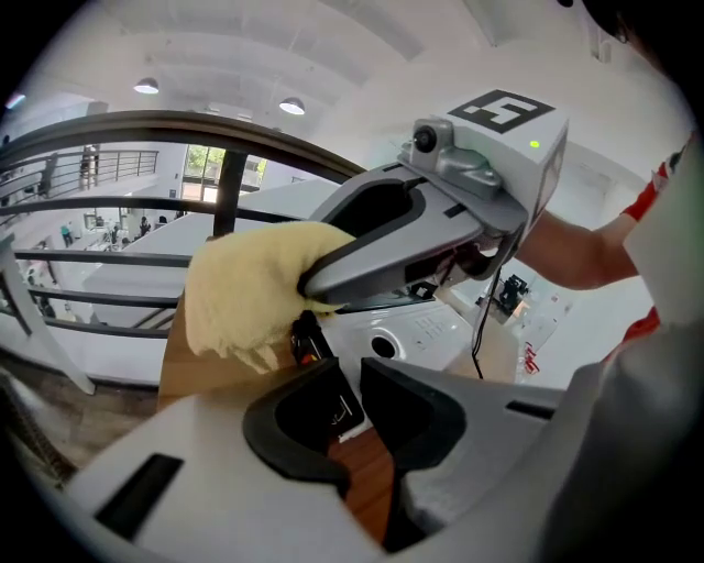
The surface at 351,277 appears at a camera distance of 9.6 centimetres.
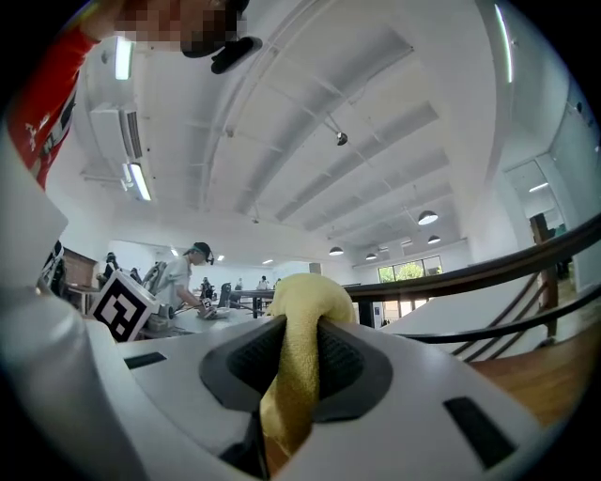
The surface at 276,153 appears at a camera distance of 273.4 centimetres.
